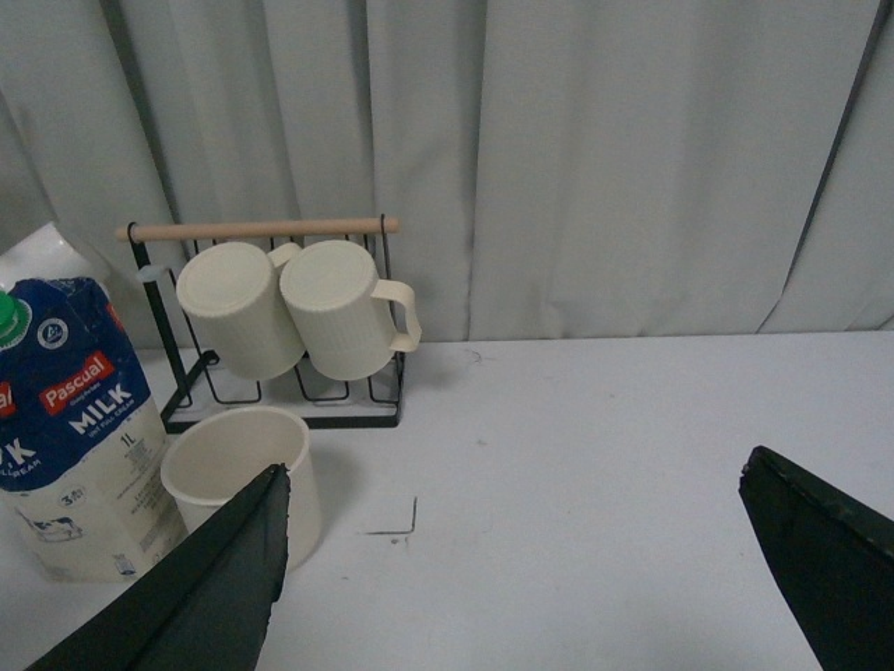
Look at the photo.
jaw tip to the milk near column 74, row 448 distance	30.5 cm
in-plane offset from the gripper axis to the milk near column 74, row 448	left by 21.8 cm; down by 13.7 cm
